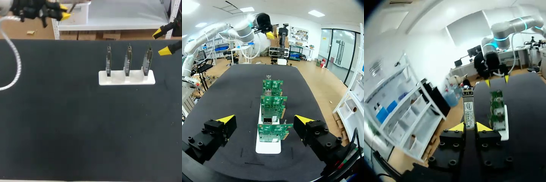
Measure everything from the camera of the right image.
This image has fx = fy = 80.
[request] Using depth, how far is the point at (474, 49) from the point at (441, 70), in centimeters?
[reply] Approximately 137.8 centimeters.
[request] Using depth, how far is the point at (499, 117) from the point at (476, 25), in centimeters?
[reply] Approximately 317.9 centimeters.
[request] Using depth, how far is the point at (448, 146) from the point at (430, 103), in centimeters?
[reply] Approximately 159.7 centimeters.
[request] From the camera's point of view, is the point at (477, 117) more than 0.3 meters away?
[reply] Yes.
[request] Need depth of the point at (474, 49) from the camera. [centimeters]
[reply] Approximately 253.1 centimeters.
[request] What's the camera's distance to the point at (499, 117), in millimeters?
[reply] Approximately 247 millimeters.
